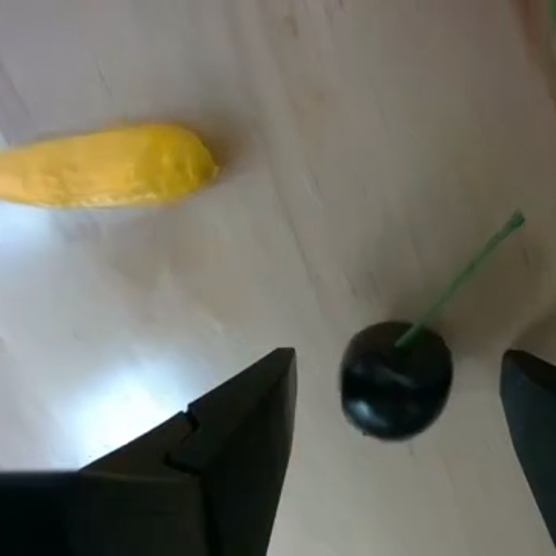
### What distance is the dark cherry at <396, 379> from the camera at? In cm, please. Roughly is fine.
10

